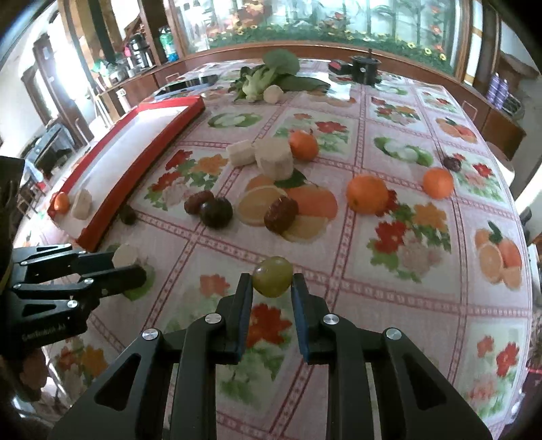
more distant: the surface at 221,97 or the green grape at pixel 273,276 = surface at 221,97
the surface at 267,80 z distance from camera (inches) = 11.6
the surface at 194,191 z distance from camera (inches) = 8.1
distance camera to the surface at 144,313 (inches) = 5.5
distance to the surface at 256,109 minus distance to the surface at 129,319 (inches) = 6.0
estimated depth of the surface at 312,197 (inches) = 7.3
